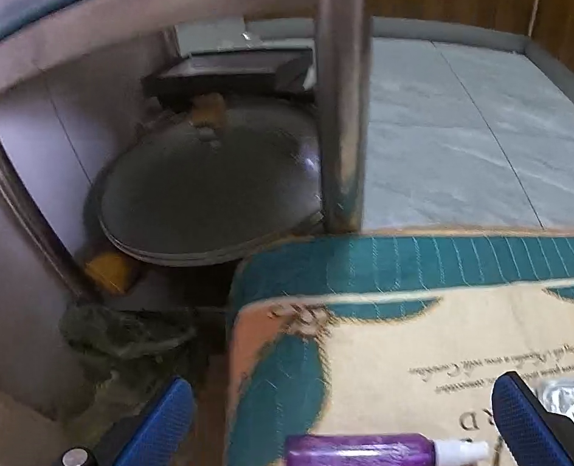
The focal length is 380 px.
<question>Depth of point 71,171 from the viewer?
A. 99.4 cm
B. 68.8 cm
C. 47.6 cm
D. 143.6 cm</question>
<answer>C. 47.6 cm</answer>
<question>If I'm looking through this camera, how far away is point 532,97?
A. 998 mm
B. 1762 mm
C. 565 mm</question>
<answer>A. 998 mm</answer>
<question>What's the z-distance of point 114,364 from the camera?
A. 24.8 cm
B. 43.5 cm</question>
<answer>B. 43.5 cm</answer>
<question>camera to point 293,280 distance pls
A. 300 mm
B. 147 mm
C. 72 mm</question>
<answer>A. 300 mm</answer>
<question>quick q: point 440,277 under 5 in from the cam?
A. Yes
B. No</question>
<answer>B. No</answer>
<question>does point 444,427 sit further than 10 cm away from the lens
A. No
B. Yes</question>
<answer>B. Yes</answer>
